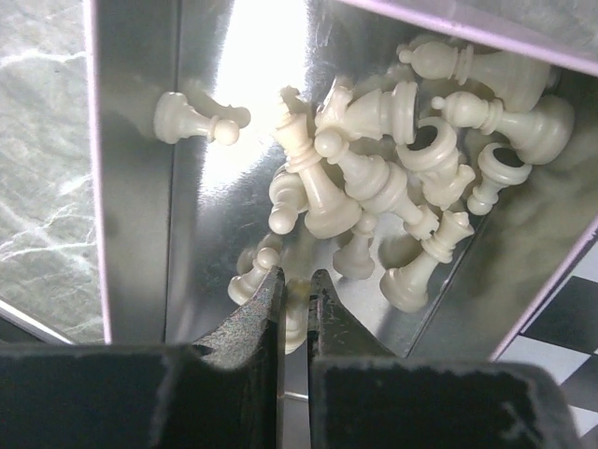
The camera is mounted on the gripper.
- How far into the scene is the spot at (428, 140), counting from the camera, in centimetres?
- approx. 11.8 cm
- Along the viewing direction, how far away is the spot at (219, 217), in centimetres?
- approx. 15.7 cm
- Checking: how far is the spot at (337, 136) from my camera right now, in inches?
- approx. 4.7 in
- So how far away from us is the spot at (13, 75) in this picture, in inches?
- approx. 5.4 in
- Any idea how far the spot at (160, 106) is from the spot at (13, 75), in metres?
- approx. 0.058 m
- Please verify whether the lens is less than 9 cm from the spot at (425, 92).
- no
